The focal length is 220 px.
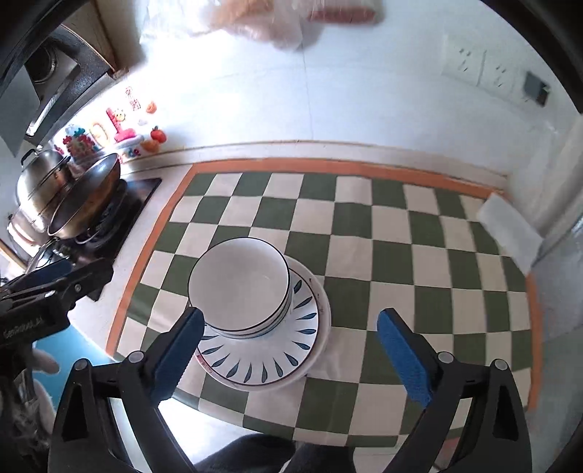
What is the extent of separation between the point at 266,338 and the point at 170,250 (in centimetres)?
28.8

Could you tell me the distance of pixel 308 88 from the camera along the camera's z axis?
1.224 feet

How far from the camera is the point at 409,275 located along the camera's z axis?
336 mm

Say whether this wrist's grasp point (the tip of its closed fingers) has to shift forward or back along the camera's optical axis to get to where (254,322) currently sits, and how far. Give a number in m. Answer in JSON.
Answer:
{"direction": "forward", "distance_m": 0.085}

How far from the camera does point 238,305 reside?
9.00 inches

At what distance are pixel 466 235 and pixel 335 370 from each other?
0.363 meters

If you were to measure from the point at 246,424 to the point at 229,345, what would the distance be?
12.6 centimetres

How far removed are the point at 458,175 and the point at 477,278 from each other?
283mm

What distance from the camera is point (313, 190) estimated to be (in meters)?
0.464

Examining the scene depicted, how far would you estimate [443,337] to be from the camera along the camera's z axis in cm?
27.1

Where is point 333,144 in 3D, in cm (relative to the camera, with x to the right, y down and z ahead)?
(10.1, -23.6, 47.9)

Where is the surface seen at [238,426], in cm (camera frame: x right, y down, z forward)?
(-7.6, 26.5, 24.5)

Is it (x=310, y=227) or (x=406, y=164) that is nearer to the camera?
(x=310, y=227)

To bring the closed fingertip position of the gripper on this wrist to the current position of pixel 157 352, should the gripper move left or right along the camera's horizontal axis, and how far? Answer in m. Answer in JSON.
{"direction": "left", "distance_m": 0.055}

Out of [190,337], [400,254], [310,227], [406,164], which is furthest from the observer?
[406,164]

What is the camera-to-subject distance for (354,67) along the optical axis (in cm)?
31.0

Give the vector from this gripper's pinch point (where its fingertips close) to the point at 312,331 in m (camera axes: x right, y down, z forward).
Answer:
(0.027, 0.075, 0.149)

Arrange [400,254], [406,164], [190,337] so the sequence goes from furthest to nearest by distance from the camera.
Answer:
[406,164], [400,254], [190,337]

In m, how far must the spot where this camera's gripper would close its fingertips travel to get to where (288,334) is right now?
0.186

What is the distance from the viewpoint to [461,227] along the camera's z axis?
1.203 feet

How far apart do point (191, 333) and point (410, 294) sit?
0.331 meters

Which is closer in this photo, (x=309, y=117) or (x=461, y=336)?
(x=461, y=336)

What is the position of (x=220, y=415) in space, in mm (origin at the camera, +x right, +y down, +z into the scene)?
(-103, 253, 254)

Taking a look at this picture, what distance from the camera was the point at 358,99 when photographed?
0.370 meters

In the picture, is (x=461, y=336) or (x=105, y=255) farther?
(x=105, y=255)

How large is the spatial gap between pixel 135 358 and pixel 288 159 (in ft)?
1.763

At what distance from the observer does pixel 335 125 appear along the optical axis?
440mm
